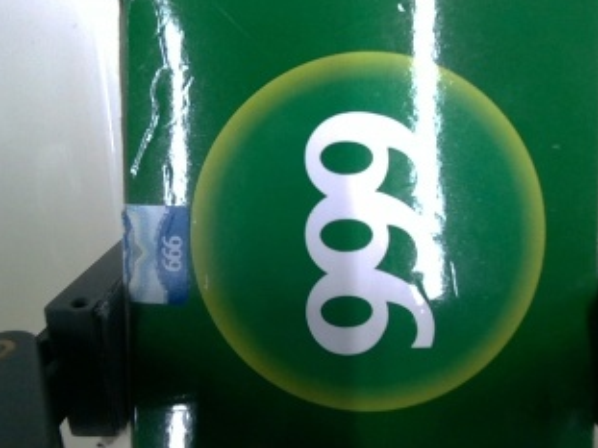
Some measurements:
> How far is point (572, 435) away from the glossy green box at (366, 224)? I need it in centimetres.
~4.4 centimeters
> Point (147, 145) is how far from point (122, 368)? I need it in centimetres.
~3.4 centimeters
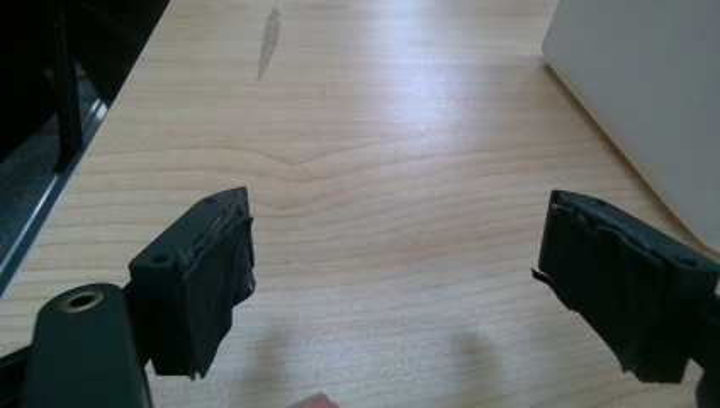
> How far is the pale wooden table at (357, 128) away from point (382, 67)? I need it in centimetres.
~6.0 centimeters
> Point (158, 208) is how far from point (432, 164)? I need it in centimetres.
~11.6 centimeters
